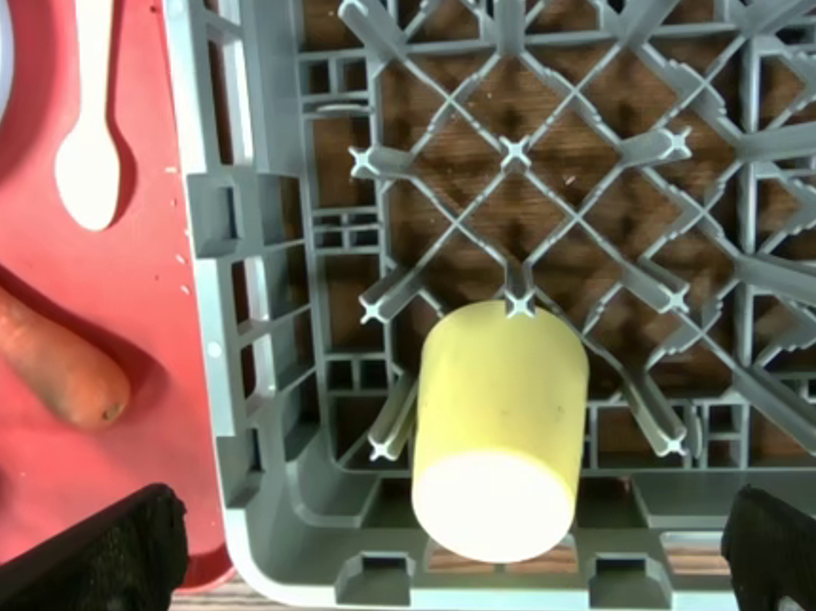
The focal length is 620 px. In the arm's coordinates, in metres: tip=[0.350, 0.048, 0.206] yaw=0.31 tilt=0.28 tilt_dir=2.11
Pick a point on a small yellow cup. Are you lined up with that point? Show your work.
Small yellow cup: pixel (498, 424)
Spot straight below the gripper: (480, 322)
Gap right in the picture ≈ 0.008 m
Gap up in the picture ≈ -0.027 m
Picture right, in the arm's axes = (cos(yaw), sin(yaw)) = (cos(0.31), sin(0.31)) = (0.952, 0.305)
Picture up, in the arm's axes = (-sin(yaw), cos(yaw)) = (-0.305, 0.952)
Move = gap right * picture right + gap up * picture up = 0.008 * (0.952, 0.305) + (-0.027) * (-0.305, 0.952) = (0.016, -0.023) m
Target = tip + move = (0.350, 0.048) + (0.016, -0.023) = (0.366, 0.025) m
Length of the move = sqrt(0.016^2 + (-0.023)^2) = 0.028 m
Lined up (within 0.02 m)? 0.028 >= 0.02, so no
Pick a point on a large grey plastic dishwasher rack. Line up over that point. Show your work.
Large grey plastic dishwasher rack: pixel (209, 293)
Spot straight below the gripper: (480, 322)
Gap right in the picture ≈ -0.093 m
Gap up in the picture ≈ 0.015 m
Picture right, in the arm's axes = (cos(yaw), sin(yaw)) = (cos(0.31), sin(0.31)) = (0.952, 0.305)
Picture up, in the arm's axes = (-sin(yaw), cos(yaw)) = (-0.305, 0.952)
Move = gap right * picture right + gap up * picture up = -0.093 * (0.952, 0.305) + 0.015 * (-0.305, 0.952) = (-0.093, -0.014) m
Target = tip + move = (0.350, 0.048) + (-0.093, -0.014) = (0.257, 0.034) m
Length of the move = sqrt((-0.093)^2 + (-0.014)^2) = 0.094 m
Lined up before moving (within 0.02 m)? 0.094 >= 0.02, so no
